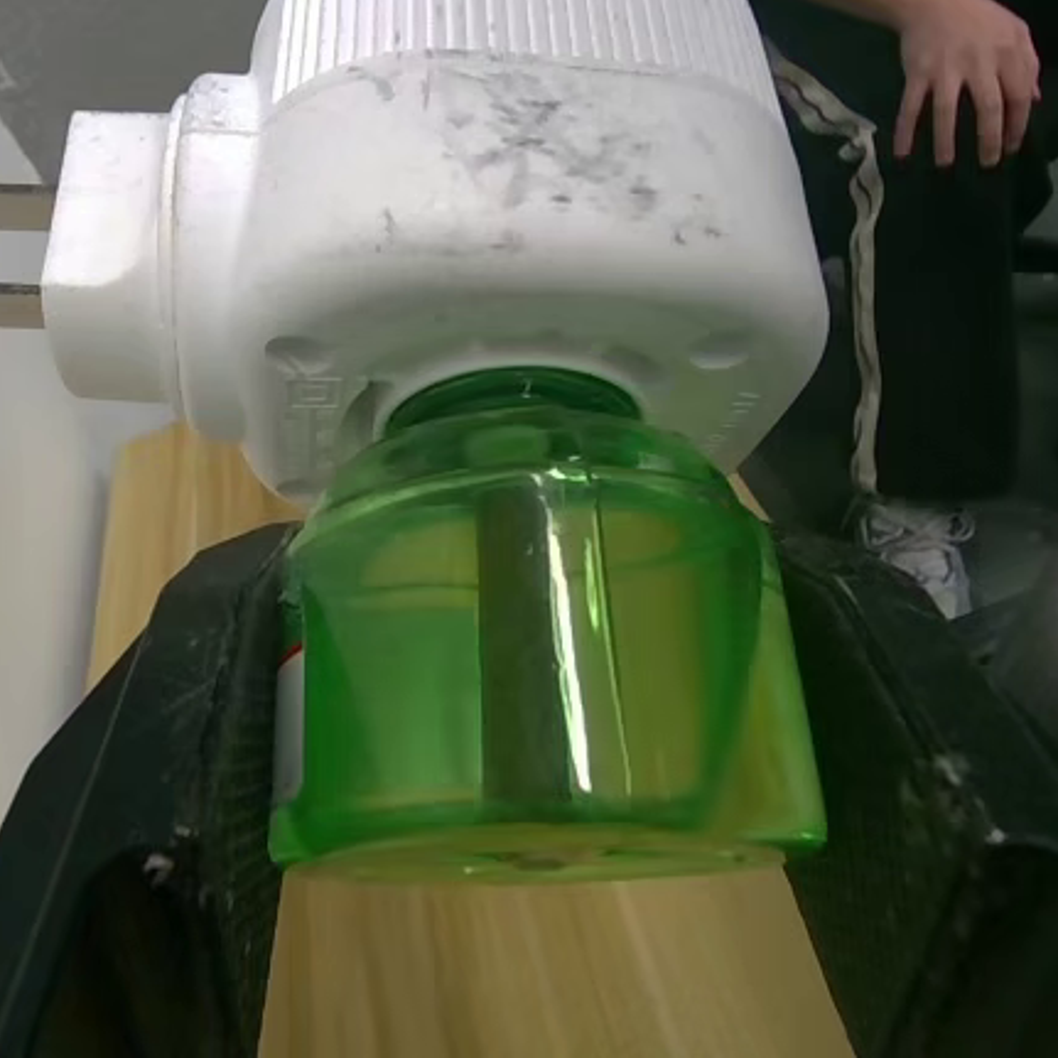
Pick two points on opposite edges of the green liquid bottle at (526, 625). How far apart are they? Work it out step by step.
True size ~ 3.6 cm
Opposite edges: (303, 625), (786, 625)
Apparent size = 786 - 303 = 483 px
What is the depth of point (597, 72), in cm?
7.5
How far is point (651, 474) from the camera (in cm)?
6.9
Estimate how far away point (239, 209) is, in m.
0.080
